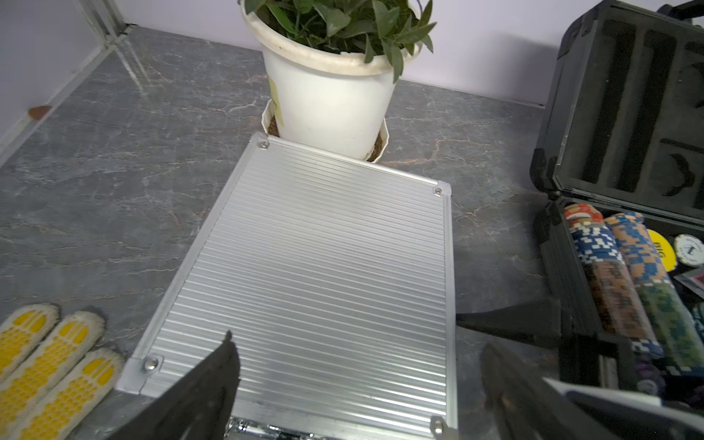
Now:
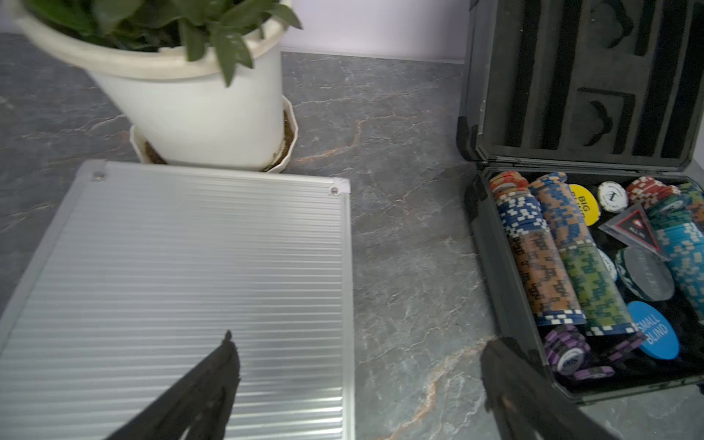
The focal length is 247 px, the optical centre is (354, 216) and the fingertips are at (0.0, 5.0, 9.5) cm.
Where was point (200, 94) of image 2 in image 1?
[347, 90]
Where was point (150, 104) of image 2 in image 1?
[309, 92]
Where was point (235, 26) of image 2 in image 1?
[402, 42]
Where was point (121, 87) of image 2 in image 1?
[294, 77]
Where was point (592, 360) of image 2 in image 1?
[666, 397]
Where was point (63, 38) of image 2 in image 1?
[282, 37]
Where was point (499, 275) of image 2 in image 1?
[570, 294]
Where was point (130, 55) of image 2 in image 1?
[323, 54]
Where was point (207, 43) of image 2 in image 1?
[376, 52]
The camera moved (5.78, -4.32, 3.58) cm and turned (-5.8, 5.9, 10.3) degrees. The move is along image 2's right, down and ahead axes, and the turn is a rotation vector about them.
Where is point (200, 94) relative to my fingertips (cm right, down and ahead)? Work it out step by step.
Match in image 1: (347, 90)
Lens distortion: small
With the camera's turn undone = (347, 90) rotated by (5.8, -5.9, -10.3) degrees = (294, 61)
Disparity in x = 294 - 200 = 94 px
Pixels from centre = 294 - 354 = -60 px
Depth = (focal length × move right - pixels from centre × move ahead) / disparity = (247 × 5.78 - (-60) × 3.58) / 94 = (1427.66 - (-214.8)) / 94 = 1642.46 / 94 = 17.5 cm
Right of the camera ≈ -11.0 cm
Down from the camera ≈ -8.1 cm
From the fingertips = (right, down, depth) - fingertips = (-11.0, -8.1, 17.5) - (0.0, 5.0, 9.5) = (-11.0, -13.1, 8.0) cm
Is that point where the fingertips would close? no
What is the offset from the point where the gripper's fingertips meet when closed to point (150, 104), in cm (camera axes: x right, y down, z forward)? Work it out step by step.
Match in image 1: (309, 92)
Lens distortion: small
With the camera's turn undone = (309, 92) rotated by (5.8, -5.9, -10.3) degrees = (253, 68)
Disparity in x = 253 - 150 = 103 px
Pixels from centre = 253 - 354 = -101 px
Depth = (focal length × move right - pixels from centre × move ahead) / disparity = (247 × 5.78 - (-101) × 3.58) / 103 = (1427.66 - (-361.58)) / 103 = 1789.24 / 103 = 17.4 cm
Right of the camera ≈ -14.4 cm
Down from the camera ≈ -7.4 cm
From the fingertips = (right, down, depth) - fingertips = (-14.4, -7.4, 17.4) - (0.0, 5.0, 9.5) = (-14.4, -12.4, 7.9) cm
Is that point where the fingertips would close? no
